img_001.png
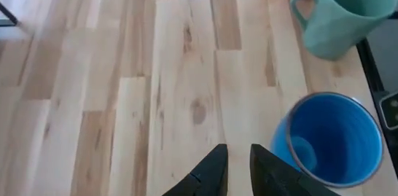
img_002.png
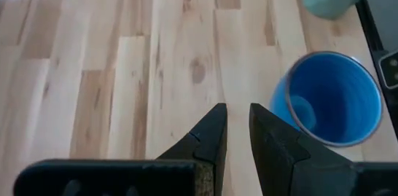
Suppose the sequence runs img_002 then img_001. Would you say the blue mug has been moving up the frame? no
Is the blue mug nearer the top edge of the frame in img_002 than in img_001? yes
